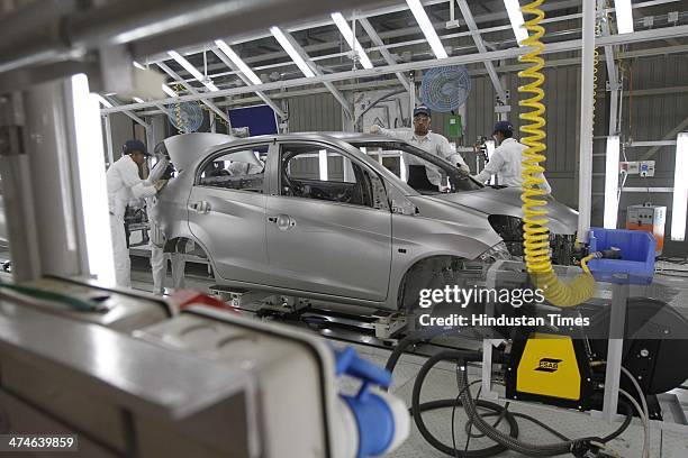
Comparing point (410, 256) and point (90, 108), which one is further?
point (410, 256)

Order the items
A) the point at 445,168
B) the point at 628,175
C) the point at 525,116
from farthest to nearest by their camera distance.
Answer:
the point at 628,175, the point at 445,168, the point at 525,116

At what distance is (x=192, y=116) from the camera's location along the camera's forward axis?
9.52 m

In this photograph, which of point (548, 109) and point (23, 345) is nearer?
point (23, 345)

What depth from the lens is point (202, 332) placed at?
651 mm

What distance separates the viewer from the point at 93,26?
2.09 ft

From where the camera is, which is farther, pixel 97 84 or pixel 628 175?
pixel 628 175

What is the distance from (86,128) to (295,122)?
10.5m

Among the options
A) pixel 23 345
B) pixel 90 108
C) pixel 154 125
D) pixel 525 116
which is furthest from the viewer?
pixel 154 125

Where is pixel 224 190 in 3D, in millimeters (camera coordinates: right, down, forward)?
(-1082, -351, 4660)

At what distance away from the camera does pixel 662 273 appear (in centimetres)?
628

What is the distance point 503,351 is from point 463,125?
238 inches

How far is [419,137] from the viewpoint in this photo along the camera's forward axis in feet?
19.7

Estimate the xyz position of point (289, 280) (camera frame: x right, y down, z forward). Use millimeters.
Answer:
(-461, 433, 4363)

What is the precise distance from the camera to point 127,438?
0.67m

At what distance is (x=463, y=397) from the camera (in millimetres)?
2596

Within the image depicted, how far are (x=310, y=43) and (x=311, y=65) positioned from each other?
3.21 metres

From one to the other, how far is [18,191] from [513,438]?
94.1 inches

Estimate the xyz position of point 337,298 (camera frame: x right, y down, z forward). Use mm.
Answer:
(-50, 563, 4199)

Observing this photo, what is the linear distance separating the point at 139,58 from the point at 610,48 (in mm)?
6592

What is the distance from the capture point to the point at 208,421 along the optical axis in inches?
21.3

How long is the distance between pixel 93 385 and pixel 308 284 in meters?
3.74

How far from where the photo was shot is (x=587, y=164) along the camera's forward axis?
3.38m
